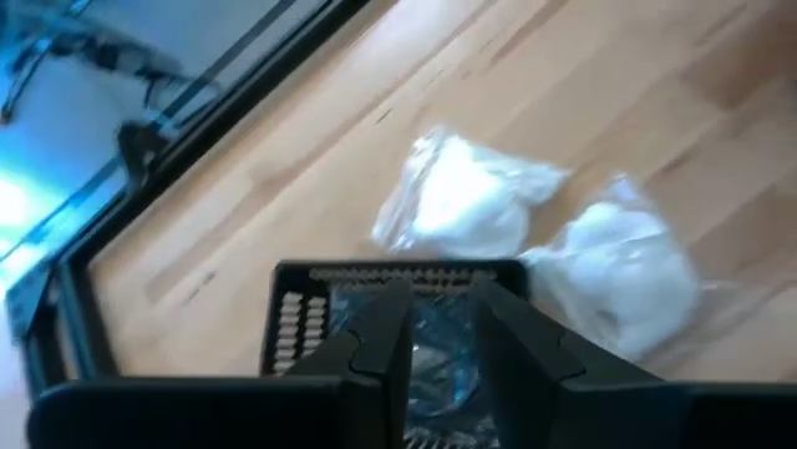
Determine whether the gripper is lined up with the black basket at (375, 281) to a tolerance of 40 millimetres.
nope
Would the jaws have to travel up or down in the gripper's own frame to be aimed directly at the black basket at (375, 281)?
down
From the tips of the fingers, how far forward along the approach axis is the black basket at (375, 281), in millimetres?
122 millimetres
